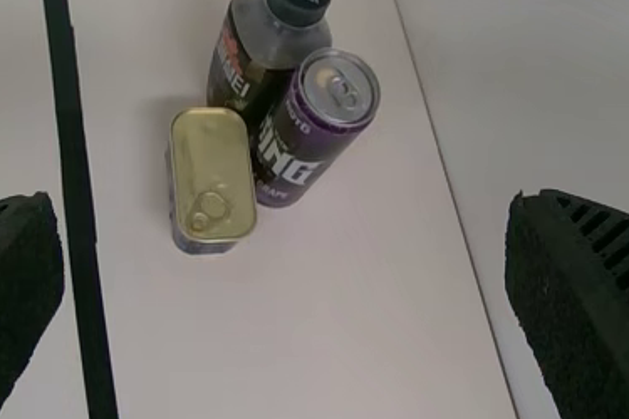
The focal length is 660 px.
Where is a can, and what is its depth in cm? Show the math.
Location: (327, 106)
Edges: (279, 102), (336, 154)
Size in the image = sqrt((336 - 279)**2 + (154 - 102)**2) = 77 px
Real size ~ 4.9 cm
Distance = focal length * real size / size in the image = 660 * 4.9 / 77 = 42.0 cm
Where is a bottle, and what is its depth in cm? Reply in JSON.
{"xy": [272, 27], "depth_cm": 42.3}
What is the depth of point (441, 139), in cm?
60.4
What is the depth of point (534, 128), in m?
0.495
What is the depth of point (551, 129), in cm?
47.9
